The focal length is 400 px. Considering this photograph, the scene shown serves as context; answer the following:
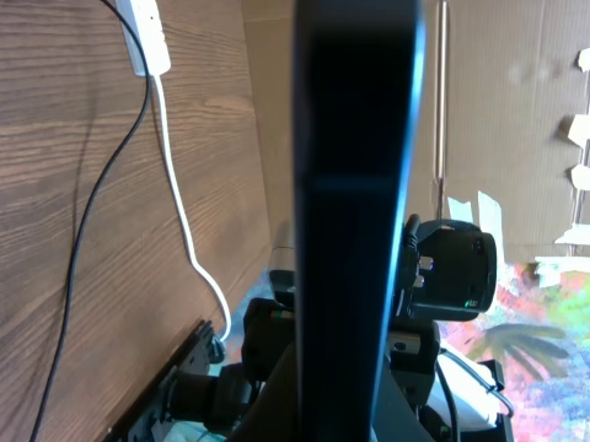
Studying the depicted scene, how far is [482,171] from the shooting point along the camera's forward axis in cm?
91.1

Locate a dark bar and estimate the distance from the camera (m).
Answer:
(355,184), 0.044 m

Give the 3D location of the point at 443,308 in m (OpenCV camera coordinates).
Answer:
(0.098, 0.058, 0.258)

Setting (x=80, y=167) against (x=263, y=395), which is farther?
(x=80, y=167)

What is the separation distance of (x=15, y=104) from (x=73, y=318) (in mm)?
226

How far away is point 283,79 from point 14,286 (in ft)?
2.407

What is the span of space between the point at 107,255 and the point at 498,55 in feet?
2.749

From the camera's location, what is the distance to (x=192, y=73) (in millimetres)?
698

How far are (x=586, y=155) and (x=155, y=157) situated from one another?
0.893 m

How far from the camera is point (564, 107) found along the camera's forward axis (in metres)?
0.827

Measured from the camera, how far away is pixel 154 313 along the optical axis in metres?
0.593

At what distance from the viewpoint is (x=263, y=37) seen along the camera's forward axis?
927mm

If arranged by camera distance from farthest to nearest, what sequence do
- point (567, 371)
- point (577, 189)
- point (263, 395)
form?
point (567, 371) → point (577, 189) → point (263, 395)

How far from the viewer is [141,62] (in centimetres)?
55.0

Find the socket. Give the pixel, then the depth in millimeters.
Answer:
(143,30), 531 millimeters

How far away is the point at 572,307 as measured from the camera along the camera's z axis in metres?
0.978

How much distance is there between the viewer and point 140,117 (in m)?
0.561

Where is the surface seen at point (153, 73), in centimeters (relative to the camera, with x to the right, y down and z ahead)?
(-19.2, -20.1, 55.4)

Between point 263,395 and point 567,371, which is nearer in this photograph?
point 263,395
